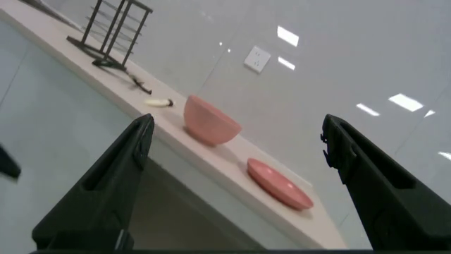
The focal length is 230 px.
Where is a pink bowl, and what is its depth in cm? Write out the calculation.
Pixel: (212, 127)
Opposite edges: (185, 110), (230, 139)
Size in pixels = sqrt((230 - 185)**2 + (139 - 110)**2) = 54 px
Physical size ~ 11.7 cm
Depth = focal length * physical size / size in pixels = 230 * 11.7 / 54 = 49.8 cm
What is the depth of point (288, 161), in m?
0.94
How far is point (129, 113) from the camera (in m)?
0.44
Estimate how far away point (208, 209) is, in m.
0.41
